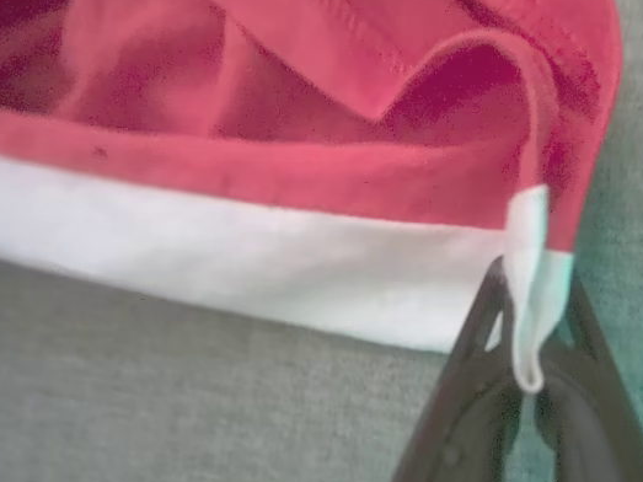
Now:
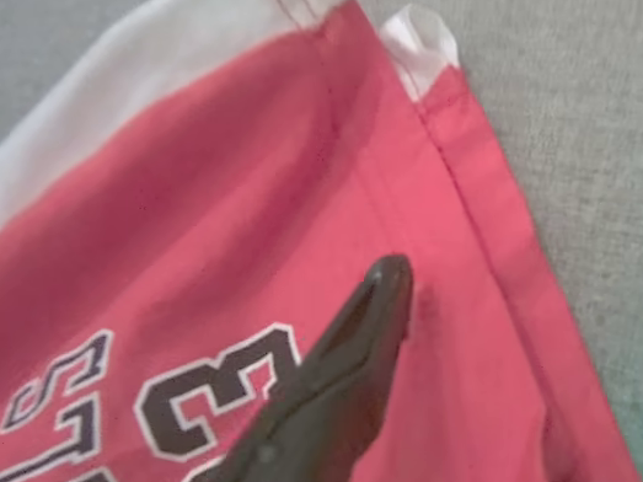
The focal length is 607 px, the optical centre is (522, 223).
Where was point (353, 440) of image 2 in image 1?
on the gripper
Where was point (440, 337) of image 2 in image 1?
out of view
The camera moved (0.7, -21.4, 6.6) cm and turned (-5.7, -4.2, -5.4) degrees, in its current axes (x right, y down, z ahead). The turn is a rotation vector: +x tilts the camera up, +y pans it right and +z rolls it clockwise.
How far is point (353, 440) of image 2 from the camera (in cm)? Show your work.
Same point in image 1: it moves with the camera, so can't triangulate
Depth by eye ~ 8.1 cm
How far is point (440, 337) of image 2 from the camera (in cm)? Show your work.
Same point in image 1: out of view, so can't triangulate
Depth by eye ~ 11.0 cm
